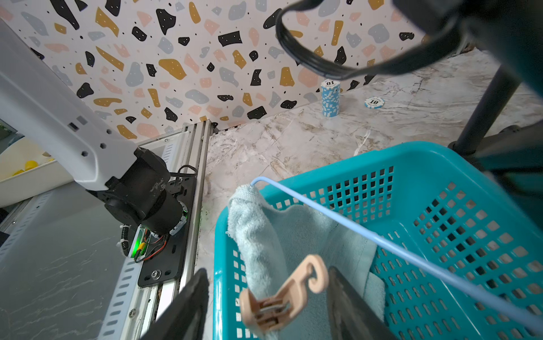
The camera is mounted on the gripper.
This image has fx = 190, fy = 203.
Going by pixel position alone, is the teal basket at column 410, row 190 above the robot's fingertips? Yes.
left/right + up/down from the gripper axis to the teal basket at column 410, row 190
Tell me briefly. You'd move 17.4 cm right and 3.9 cm down.
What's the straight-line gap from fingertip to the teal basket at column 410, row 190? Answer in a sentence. The gap between the jaw tips and the teal basket at column 410, row 190 is about 22.5 cm.
